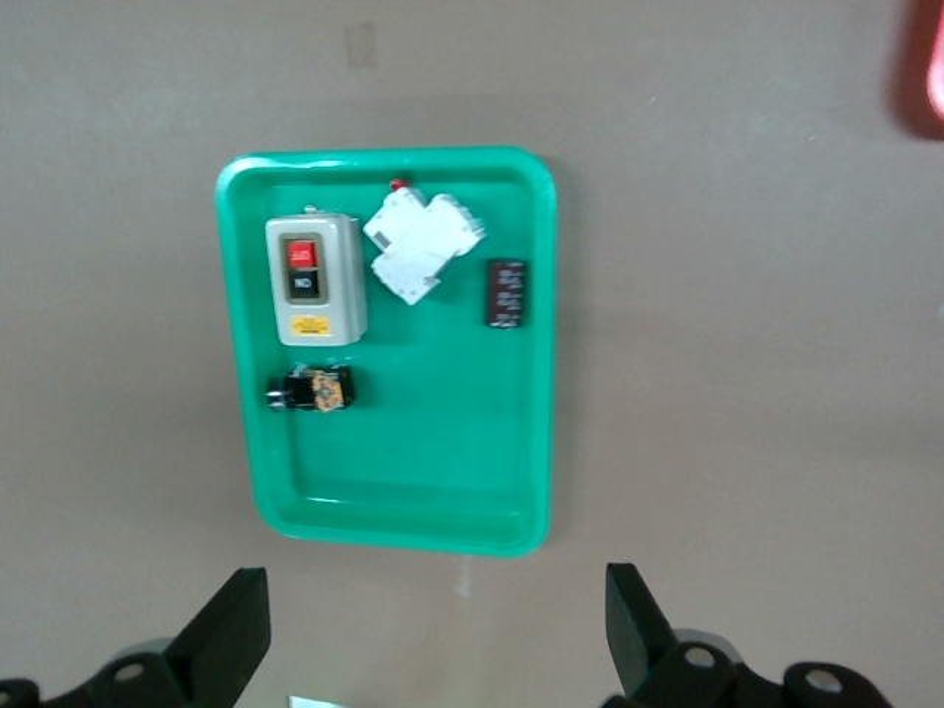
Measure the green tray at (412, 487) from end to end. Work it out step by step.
Actual size: about 33.7 cm
Endpoints: (385, 149), (385, 546)
Size in pixels = 546 - 149 = 397 px
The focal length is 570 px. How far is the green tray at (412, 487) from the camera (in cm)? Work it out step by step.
Depth = focal length * actual size / size in pixels = 570 * 33.7 / 397 = 48.4 cm
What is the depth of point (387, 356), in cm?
48.6
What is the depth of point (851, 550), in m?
0.47
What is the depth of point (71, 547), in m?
0.61
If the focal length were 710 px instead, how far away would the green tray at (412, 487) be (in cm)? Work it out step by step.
Depth = focal length * actual size / size in pixels = 710 * 33.7 / 397 = 60.3 cm
